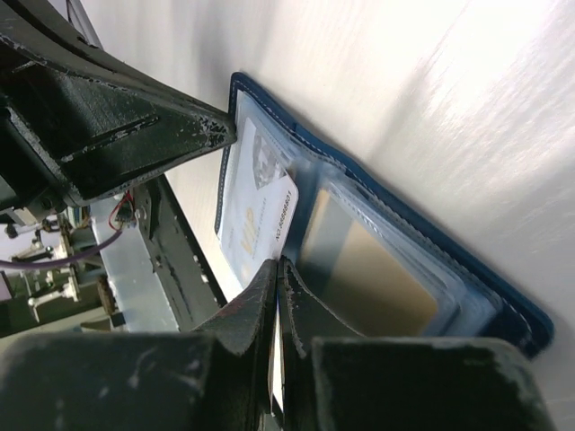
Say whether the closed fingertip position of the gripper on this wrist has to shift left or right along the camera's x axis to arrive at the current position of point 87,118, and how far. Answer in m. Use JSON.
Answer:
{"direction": "left", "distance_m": 0.085}

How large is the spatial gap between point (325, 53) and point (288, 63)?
0.022 meters

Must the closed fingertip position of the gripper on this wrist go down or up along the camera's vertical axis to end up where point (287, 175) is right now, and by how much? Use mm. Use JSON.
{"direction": "up", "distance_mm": 35}

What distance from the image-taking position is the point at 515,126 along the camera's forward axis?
77mm

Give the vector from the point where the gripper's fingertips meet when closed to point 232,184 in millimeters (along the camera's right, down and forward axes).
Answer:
(-24, -37, 28)

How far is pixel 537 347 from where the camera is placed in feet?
0.263

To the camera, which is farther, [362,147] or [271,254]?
[271,254]

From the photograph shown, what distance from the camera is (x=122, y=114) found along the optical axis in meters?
0.155

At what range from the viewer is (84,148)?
160 millimetres

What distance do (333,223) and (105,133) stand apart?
11.4 cm

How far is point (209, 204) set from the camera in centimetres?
23.5

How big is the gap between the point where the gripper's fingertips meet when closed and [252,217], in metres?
0.025

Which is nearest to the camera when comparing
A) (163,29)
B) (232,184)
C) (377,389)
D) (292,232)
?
(377,389)

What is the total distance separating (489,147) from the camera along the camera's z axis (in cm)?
8.2

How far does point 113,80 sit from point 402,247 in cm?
13.4

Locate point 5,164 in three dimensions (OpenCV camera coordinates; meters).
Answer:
(-0.119, -0.023, 0.147)

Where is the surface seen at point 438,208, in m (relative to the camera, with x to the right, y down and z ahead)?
(0.042, -0.003, 0.096)

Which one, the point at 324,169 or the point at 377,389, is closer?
the point at 377,389

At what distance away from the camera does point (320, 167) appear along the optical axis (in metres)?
0.119

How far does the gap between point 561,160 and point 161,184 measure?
0.294 m

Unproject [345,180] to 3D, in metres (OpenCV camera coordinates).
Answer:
(0.019, -0.012, 0.113)

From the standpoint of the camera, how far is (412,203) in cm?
10.2

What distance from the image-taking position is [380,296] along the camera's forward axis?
10.7cm

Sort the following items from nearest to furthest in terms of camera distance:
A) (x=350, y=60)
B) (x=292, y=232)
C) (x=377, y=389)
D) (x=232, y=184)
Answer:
(x=377, y=389) → (x=350, y=60) → (x=292, y=232) → (x=232, y=184)

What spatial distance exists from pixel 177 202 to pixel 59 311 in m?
3.741

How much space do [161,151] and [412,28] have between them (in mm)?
122

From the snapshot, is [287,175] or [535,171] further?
[287,175]
